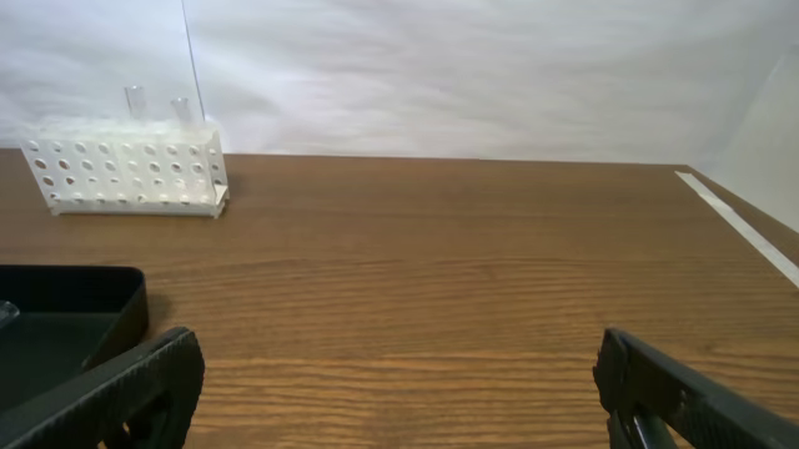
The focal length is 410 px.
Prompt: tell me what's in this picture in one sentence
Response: a robot gripper's view of a brown wooden-looking table with a white rack holding a couple of clear tubes at the back left, part of a black tray at the left edge, and a white backdrop behind.

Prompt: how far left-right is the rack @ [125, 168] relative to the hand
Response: left by 11.9 inches

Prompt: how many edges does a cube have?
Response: twelve edges

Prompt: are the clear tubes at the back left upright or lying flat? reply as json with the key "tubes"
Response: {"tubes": "upright"}

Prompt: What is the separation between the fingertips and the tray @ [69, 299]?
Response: roughly 13.3 inches

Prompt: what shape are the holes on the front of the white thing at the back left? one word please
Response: round

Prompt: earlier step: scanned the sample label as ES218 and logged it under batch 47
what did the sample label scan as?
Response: ES218

